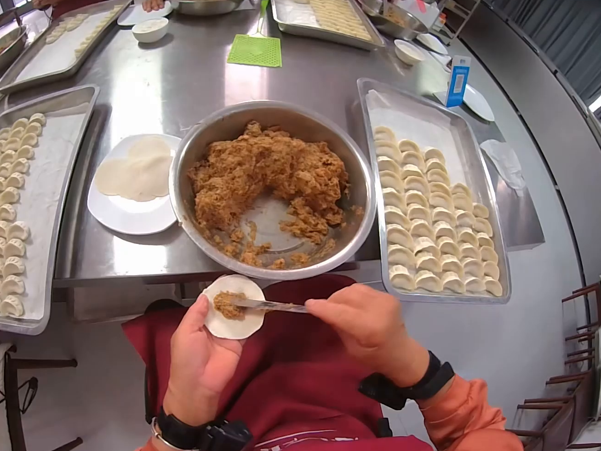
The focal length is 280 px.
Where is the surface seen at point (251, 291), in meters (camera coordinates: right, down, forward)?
(-0.053, 0.073, 0.303)

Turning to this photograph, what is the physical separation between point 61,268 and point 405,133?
0.73 metres

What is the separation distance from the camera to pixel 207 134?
0.39 metres

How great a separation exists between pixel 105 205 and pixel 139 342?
0.23m

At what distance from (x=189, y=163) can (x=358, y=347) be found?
0.31m

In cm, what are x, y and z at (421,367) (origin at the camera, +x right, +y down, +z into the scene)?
(13.8, 15.0, 26.1)

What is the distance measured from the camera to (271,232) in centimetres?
41.9

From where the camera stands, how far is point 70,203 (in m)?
0.37

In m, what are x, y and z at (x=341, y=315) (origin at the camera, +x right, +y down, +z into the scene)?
(0.039, 0.082, 0.251)

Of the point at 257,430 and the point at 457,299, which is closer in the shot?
the point at 257,430

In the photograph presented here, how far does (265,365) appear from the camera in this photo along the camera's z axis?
0.42 metres

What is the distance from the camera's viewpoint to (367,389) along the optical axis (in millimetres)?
292

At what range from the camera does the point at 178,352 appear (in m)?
0.23

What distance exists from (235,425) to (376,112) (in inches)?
24.56

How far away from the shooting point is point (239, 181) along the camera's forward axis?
383 millimetres

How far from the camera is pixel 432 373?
0.26 m

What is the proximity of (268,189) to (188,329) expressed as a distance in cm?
25.6

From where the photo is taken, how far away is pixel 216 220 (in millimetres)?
383

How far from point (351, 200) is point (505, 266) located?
381mm
